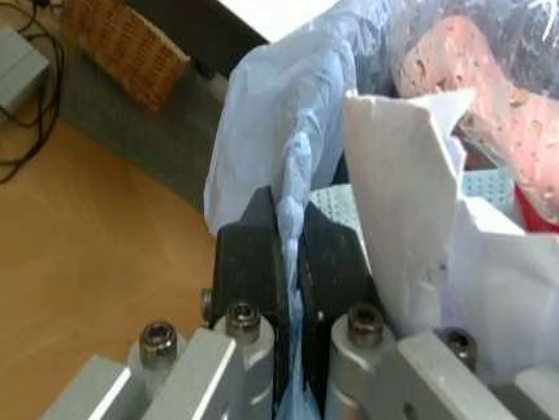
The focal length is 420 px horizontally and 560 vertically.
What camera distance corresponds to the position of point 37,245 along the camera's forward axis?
34.03 inches

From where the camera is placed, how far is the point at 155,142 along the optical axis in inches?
42.35

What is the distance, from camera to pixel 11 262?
81.9 cm

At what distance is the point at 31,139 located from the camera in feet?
3.138

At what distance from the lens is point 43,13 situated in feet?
3.707

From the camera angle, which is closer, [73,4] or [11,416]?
[11,416]

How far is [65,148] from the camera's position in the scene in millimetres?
1005

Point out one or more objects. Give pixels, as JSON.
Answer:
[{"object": "blue bag", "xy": [281, 146]}]

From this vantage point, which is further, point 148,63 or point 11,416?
point 148,63

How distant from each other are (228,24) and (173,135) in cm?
88.6

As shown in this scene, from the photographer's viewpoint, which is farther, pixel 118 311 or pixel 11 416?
pixel 118 311

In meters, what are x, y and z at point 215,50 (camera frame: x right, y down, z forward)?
(-0.041, -0.075, 0.261)

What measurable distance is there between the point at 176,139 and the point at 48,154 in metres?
0.311

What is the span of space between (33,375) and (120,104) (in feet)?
1.719

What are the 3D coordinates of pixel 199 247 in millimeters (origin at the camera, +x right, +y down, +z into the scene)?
(-216, 75, 1118)

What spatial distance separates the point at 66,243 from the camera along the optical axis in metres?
0.906

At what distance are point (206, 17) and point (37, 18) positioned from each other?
1.111 meters

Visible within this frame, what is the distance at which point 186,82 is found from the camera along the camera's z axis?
47.71 inches
